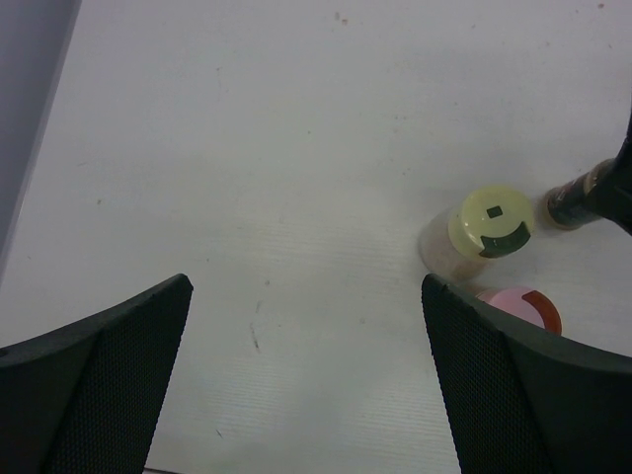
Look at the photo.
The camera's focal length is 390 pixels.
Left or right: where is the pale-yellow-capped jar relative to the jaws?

right

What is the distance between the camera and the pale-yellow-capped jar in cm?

around 24.6 cm

